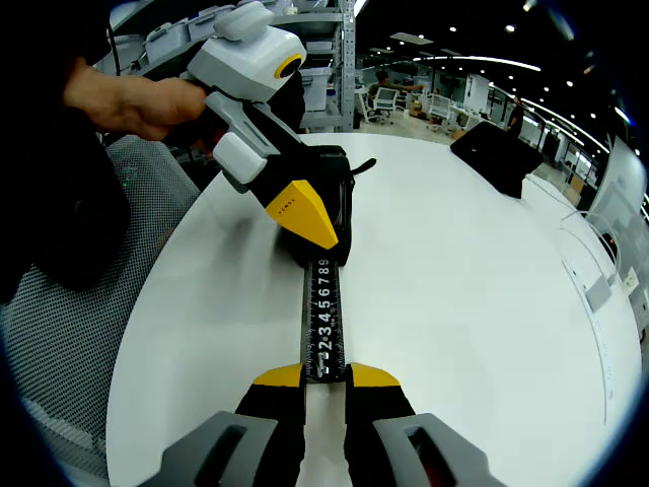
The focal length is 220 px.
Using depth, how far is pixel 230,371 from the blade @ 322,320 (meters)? 0.076
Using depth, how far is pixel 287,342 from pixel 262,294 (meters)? 0.046
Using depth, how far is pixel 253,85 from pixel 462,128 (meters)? 4.611
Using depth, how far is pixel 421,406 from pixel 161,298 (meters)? 0.234
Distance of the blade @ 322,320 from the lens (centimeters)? 12.8
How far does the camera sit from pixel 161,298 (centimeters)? 15.9
